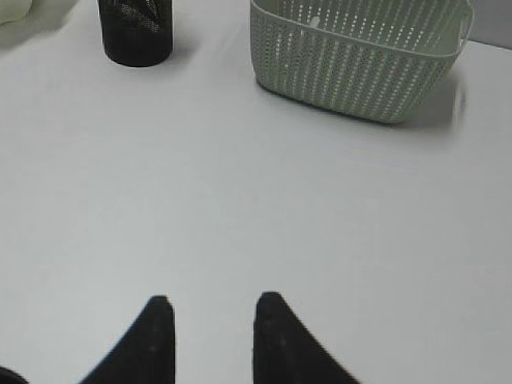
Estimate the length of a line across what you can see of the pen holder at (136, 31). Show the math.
Actual size: about 7.2 cm
Edge pixels: (102, 33), (172, 33)
Size in the image = 172 - 102 = 70 px
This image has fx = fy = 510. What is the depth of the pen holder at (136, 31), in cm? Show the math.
Distance = focal length * actual size / size in the image = 510 * 7.2 / 70 = 52.5 cm
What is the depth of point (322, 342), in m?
0.367
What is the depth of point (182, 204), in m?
0.435
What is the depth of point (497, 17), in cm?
61.5
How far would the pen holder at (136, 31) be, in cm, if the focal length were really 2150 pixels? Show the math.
Distance = focal length * actual size / size in the image = 2150 * 7.2 / 70 = 221.1 cm
